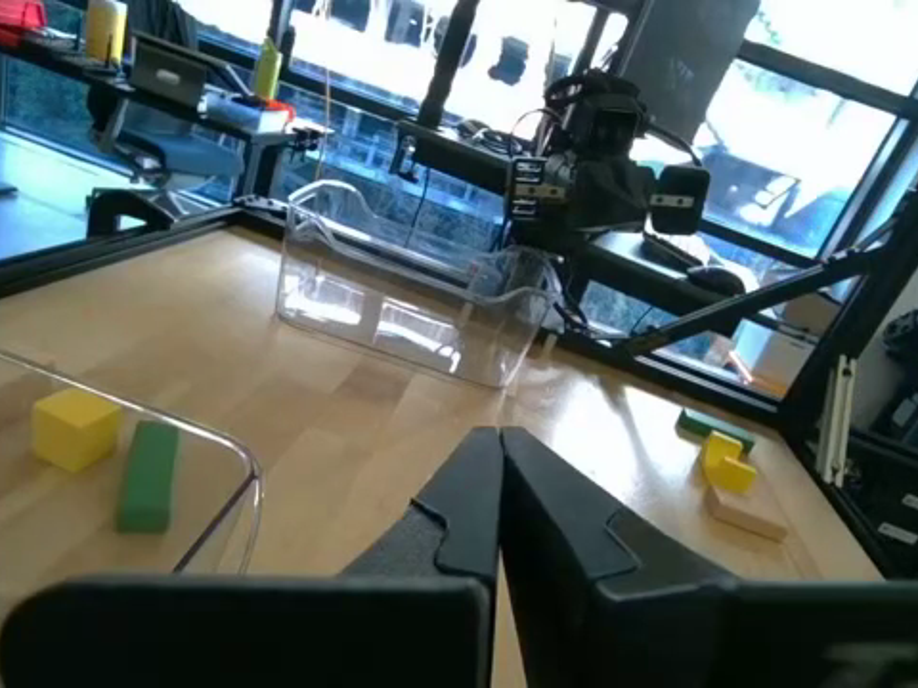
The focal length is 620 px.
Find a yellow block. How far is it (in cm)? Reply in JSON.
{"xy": [75, 419], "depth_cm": 32.9}
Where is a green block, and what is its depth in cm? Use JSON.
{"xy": [142, 513], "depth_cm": 30.6}
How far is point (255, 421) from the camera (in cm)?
42.0
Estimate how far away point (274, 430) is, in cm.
41.9
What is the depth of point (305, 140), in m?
2.271
